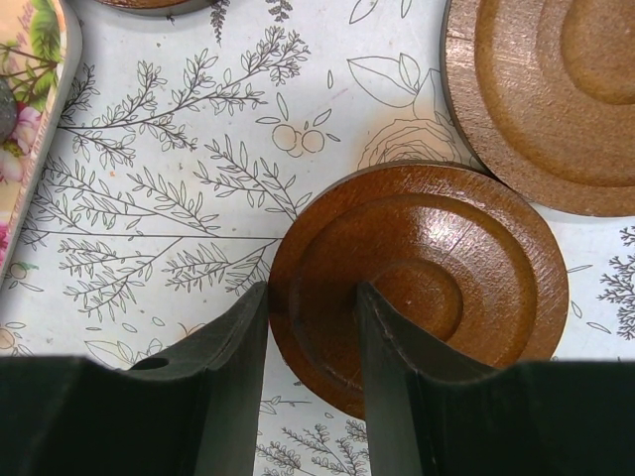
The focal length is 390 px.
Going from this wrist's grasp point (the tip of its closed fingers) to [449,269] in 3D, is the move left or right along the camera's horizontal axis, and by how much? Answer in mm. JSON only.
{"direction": "right", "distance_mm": 50}

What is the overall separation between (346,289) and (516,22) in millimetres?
103

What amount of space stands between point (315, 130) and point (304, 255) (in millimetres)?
46

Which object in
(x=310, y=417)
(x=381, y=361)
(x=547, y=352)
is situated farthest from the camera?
(x=310, y=417)

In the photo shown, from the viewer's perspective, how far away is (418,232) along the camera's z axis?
13.9 cm

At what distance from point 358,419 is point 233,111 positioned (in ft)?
0.469

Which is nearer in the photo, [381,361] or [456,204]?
[381,361]

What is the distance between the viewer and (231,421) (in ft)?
0.259

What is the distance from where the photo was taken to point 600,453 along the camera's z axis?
1.16 inches

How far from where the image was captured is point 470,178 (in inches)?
5.03

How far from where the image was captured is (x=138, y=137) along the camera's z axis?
0.490 feet

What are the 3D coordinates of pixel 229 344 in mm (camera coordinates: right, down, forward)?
(-20, 23, 87)

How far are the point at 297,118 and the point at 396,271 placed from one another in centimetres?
6.7

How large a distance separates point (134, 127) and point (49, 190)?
0.164 feet

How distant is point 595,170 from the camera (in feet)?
0.402

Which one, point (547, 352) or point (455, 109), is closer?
point (455, 109)

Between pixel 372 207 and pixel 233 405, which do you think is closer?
pixel 233 405

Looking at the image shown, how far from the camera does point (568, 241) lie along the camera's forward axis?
0.459 ft

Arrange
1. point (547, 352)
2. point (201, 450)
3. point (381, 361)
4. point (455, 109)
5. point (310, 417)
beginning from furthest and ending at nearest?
point (310, 417), point (547, 352), point (455, 109), point (381, 361), point (201, 450)

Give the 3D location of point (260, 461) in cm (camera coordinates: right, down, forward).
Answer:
(-2.9, 11.0, 19.4)

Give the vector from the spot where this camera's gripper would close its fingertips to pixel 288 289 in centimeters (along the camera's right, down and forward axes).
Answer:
(-1.0, -0.1, 0.1)

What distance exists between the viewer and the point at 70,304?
7.06 inches

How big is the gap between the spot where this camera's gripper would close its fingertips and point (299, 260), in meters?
0.014

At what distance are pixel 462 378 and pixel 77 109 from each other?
162 mm

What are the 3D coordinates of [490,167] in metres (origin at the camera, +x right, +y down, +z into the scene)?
(0.056, -0.024, 0.125)

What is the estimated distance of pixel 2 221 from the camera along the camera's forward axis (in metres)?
0.165

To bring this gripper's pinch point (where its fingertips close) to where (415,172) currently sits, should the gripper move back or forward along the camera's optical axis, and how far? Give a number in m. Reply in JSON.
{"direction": "back", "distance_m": 0.019}
